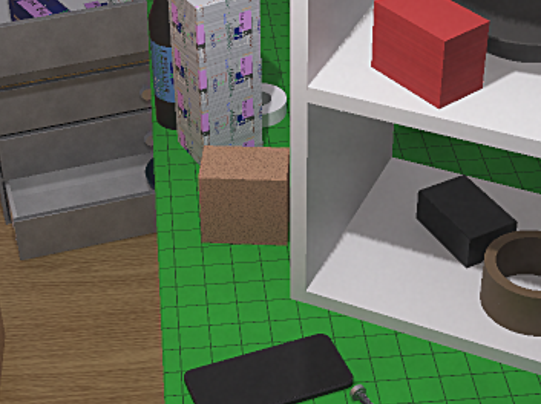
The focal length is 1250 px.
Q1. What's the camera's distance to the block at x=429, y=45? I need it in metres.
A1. roughly 1.03 meters

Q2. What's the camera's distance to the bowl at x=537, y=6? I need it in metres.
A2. roughly 1.17 meters

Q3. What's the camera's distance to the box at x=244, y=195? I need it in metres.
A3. roughly 1.27 meters

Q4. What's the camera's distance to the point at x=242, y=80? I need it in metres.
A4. roughly 1.36 meters

